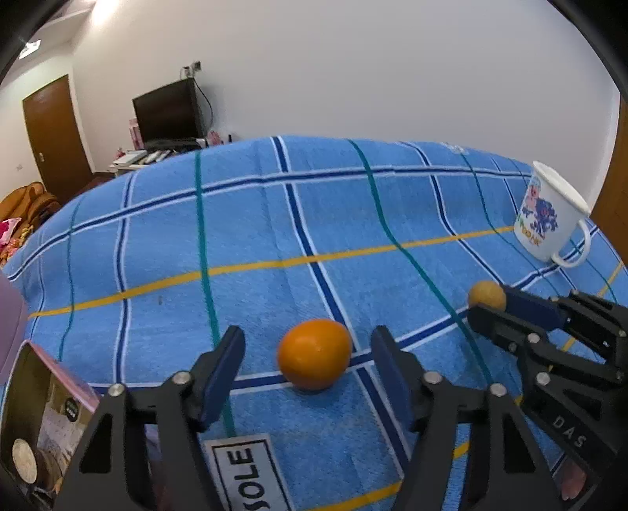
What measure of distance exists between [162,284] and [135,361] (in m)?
0.06

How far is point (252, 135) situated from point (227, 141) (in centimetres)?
16.4

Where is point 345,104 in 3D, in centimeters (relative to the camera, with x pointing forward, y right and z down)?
(97.0, 18.9, -80.9)

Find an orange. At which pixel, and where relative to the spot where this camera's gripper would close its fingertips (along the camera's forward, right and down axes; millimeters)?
[314,353], offset (-21, 3, 5)

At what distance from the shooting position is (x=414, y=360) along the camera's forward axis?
0.08 meters

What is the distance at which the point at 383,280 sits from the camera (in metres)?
0.17

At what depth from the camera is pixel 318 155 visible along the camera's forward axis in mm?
207

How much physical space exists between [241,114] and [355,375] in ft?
5.04

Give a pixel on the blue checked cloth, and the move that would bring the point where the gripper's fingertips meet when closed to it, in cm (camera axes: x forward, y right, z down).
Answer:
(274, 220), offset (6.0, -2.6, -7.4)

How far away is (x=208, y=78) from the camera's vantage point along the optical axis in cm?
106.9

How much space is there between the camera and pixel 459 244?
0.20m

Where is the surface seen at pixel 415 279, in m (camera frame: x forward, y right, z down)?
(0.170, 0.082, 0.008)

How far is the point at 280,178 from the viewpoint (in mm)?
198

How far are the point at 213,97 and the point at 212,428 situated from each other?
1.69 metres

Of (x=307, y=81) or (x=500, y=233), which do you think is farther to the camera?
(x=307, y=81)

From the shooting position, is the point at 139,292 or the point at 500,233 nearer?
the point at 139,292

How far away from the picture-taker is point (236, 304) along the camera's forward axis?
5.96 inches

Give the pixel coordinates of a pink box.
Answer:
[43, 425]

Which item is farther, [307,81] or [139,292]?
[307,81]

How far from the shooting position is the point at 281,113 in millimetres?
1127
